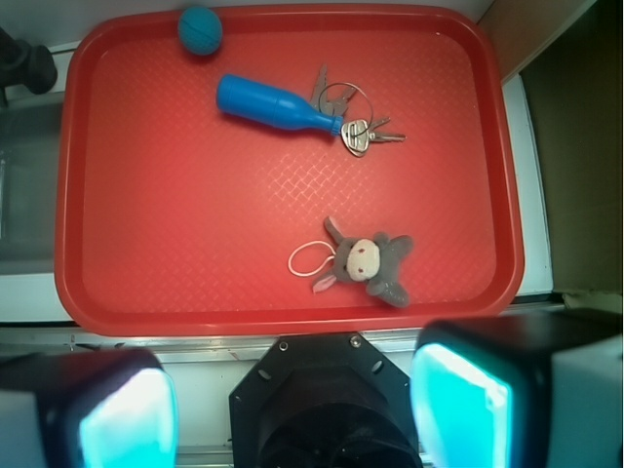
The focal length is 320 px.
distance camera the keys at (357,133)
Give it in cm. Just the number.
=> 32.4
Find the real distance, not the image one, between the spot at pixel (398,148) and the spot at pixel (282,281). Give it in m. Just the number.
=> 0.179
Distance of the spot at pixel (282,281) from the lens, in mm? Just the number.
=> 316
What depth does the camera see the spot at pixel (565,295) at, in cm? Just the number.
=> 31.4
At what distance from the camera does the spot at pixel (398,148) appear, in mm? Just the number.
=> 326
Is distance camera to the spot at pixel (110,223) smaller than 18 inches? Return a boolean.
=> True
